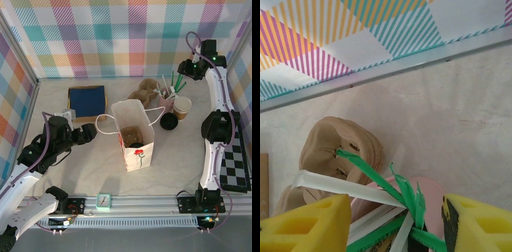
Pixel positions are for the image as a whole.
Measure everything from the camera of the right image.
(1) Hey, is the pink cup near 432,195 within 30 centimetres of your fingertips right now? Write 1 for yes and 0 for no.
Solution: 1
